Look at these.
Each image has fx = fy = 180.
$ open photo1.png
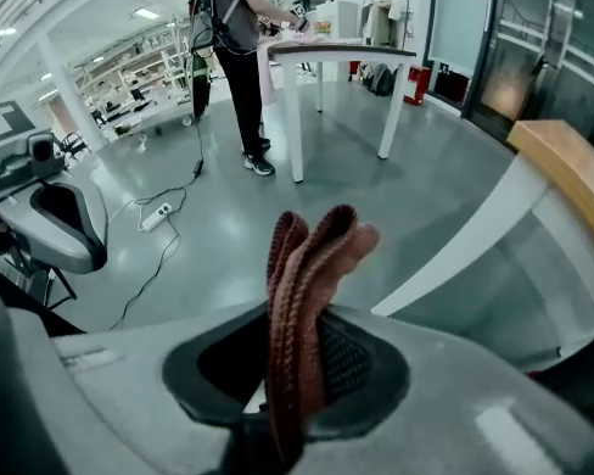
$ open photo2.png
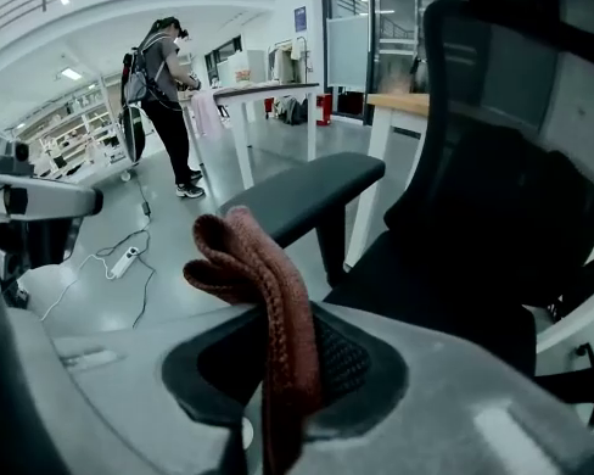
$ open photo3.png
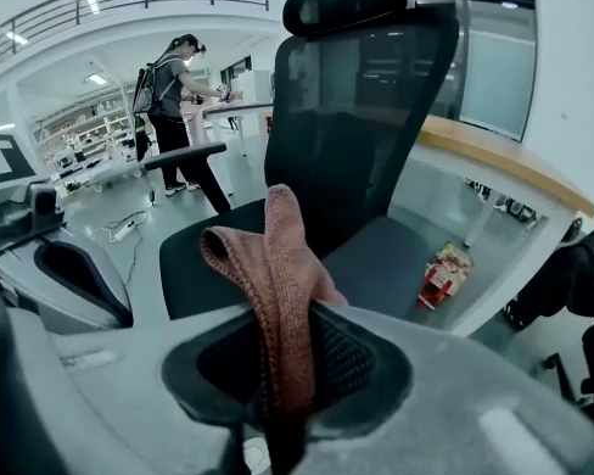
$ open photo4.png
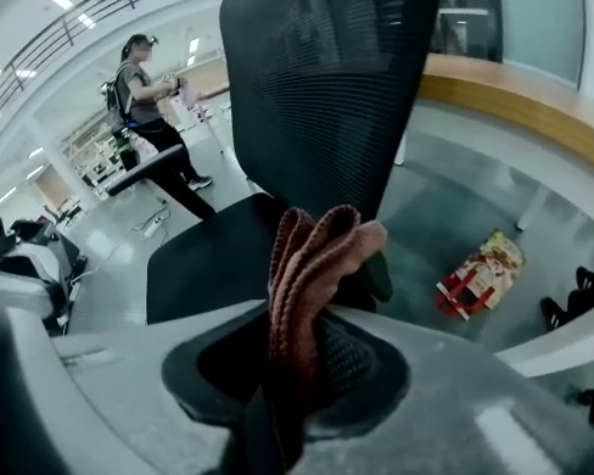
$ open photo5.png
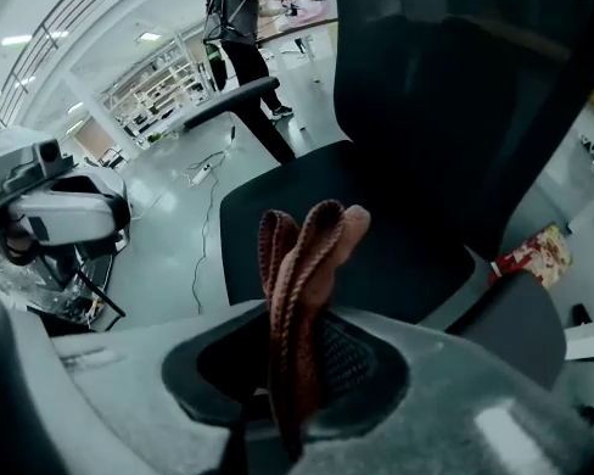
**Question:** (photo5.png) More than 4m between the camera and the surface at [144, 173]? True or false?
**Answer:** false

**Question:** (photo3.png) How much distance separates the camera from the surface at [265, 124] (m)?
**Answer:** roughly 3.632m

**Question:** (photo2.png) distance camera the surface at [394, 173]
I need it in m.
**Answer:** roughly 1.523m

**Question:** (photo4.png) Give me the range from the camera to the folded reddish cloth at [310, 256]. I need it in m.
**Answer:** roughly 0.096m

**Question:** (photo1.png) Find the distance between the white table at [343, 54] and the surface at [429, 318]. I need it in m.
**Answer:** roughly 1.150m

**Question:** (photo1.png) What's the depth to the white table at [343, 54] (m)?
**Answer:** roughly 0.530m

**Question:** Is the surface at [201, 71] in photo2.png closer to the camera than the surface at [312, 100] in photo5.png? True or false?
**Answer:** false

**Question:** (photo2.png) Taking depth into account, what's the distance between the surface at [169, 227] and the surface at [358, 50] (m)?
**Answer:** roughly 3.477m

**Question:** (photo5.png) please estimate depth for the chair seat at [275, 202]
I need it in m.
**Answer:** roughly 0.452m

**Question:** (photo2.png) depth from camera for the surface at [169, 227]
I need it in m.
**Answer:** roughly 1.148m

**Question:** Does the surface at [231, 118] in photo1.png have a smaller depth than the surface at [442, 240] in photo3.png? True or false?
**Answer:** false

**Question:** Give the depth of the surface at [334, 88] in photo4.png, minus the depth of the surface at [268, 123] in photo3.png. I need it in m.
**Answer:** -3.471m

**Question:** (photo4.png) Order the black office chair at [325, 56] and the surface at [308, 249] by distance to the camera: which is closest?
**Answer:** the surface at [308, 249]

